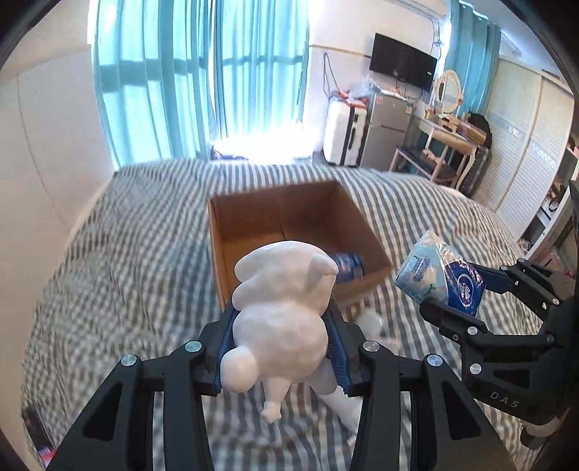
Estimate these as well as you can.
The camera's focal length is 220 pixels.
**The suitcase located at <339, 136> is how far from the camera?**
172.3 cm

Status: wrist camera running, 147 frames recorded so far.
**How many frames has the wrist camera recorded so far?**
The wrist camera has recorded 147 frames so far.

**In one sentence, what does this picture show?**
A bedroom with an open brown box on a patterned bed, a lumpy white object by the black gripper at the bottom, and another black gripper holding a blue and white packet on the right.

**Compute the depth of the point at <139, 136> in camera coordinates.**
86.4 cm

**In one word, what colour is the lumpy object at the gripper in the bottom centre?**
White

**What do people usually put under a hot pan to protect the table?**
A trivet or heatproof mat

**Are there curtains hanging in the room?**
Yes, there are curtains hanging at the back of the room.

